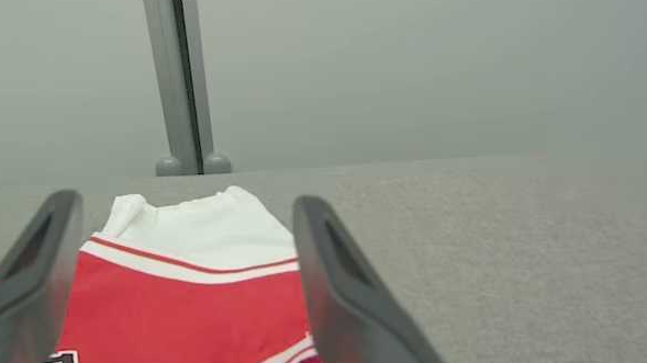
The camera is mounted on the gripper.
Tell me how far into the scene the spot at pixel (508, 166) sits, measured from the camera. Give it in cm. The camera is 47.7 cm from the spot at pixel (508, 166).
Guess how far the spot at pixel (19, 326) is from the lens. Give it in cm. The camera is 6.8 cm from the spot at pixel (19, 326).
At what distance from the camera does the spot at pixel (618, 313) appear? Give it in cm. That's 31.8 cm.
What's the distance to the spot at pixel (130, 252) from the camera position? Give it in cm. Its depth is about 32.0 cm.
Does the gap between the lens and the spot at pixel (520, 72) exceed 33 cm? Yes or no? yes
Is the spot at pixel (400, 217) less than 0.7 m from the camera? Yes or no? yes
